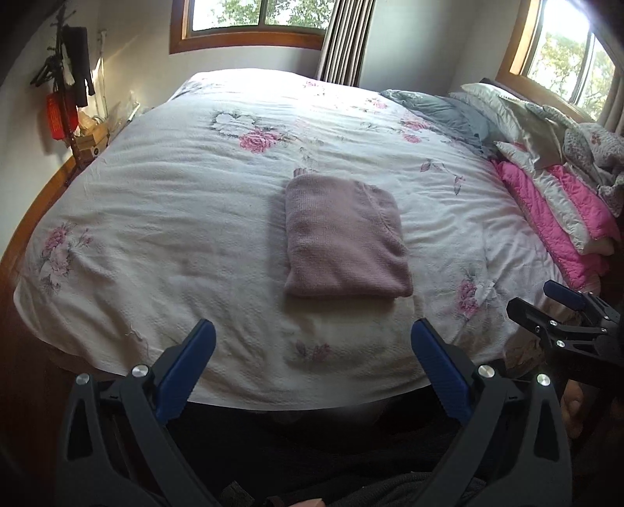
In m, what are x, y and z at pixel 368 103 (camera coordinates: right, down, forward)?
(0.296, -0.836, 1.088)

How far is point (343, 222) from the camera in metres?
0.415

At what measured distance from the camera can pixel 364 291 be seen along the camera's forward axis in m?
0.374

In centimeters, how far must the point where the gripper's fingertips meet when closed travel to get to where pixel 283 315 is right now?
23.9

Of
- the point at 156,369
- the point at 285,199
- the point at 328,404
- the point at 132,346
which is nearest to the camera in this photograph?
the point at 156,369

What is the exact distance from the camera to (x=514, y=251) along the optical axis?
51.9 centimetres

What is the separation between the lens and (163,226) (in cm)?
36.5

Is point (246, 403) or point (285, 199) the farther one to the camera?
point (285, 199)

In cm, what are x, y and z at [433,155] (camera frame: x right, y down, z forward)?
(42.5, -35.9, 72.1)

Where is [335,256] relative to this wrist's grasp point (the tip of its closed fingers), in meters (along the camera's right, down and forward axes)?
(0.034, -0.036, 0.247)

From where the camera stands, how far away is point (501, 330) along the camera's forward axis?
411 millimetres

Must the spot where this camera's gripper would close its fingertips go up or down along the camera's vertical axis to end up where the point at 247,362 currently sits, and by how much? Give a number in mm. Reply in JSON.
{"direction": "down", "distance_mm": 124}

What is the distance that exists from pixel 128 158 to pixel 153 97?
2.078m

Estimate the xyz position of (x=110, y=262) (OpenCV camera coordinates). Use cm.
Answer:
(-34.5, 1.0, 29.8)

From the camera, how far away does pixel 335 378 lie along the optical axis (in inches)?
14.19

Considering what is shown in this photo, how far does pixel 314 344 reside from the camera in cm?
35.8

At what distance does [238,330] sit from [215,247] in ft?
0.460

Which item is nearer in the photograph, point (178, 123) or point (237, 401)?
point (237, 401)

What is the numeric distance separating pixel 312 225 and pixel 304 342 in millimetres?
188

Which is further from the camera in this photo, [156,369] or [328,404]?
[328,404]

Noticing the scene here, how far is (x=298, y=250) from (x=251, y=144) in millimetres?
370

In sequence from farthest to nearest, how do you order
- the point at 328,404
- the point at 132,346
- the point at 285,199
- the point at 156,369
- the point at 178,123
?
the point at 178,123 > the point at 285,199 > the point at 328,404 > the point at 132,346 > the point at 156,369

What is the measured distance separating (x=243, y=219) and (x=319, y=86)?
1.163m

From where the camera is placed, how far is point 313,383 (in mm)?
349

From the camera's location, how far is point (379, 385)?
0.376 metres

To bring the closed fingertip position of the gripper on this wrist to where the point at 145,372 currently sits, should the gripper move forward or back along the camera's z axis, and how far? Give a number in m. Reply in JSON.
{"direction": "back", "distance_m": 0.064}

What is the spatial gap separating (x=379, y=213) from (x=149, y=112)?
34.28 inches
